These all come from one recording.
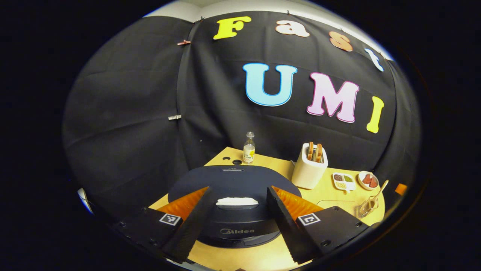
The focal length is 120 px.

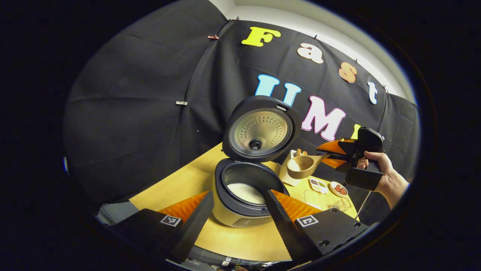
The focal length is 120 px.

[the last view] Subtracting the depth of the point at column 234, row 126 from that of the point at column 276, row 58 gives thirty-eight centimetres.
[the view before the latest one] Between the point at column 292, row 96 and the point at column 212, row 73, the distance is fifty-four centimetres.
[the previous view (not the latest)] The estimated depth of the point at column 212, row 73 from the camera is seventy centimetres.
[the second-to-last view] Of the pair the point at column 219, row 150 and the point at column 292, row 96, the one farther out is the point at column 219, row 150.
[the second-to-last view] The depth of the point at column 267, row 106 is sixty-nine centimetres.
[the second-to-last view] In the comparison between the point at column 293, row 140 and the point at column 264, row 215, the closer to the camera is the point at column 264, row 215.
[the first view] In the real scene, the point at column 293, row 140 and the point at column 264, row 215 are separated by sixty-seven centimetres, point to point.
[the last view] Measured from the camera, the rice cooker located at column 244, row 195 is thirty-seven centimetres away.
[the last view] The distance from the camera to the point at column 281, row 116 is thirty-two centimetres.
